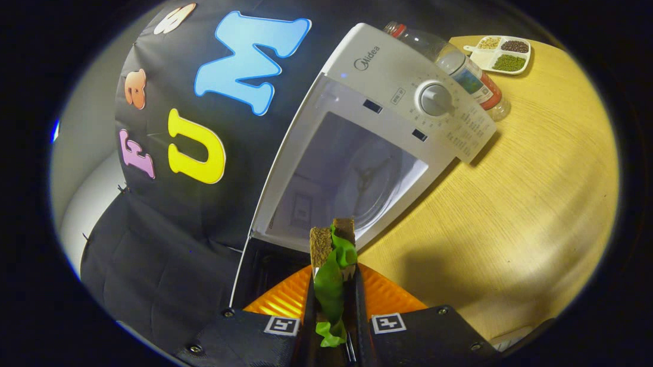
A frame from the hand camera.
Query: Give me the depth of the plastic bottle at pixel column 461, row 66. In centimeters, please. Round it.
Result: 15 centimeters
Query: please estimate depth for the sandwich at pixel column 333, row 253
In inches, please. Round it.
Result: 5 inches
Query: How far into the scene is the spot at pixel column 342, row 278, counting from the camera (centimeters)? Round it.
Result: 11 centimeters
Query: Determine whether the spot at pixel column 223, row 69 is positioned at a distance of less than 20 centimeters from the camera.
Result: no
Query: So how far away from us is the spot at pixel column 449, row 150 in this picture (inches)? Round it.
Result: 8 inches
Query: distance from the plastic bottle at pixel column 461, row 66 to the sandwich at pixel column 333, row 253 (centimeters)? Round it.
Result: 26 centimeters
